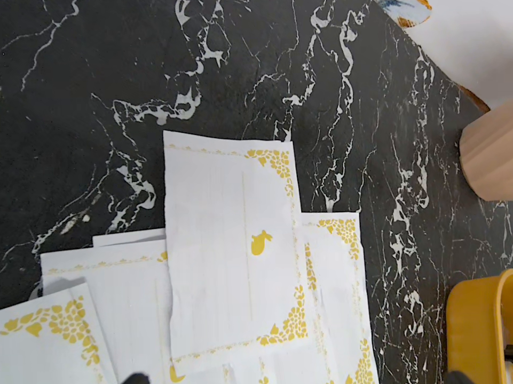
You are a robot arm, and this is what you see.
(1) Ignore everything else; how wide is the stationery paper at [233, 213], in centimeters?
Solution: Probably around 9.3 cm.
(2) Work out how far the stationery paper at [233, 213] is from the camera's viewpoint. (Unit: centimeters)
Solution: 25.2 cm, roughly.
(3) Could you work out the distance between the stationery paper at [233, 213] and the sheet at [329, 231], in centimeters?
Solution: Roughly 9.5 cm in a straight line.
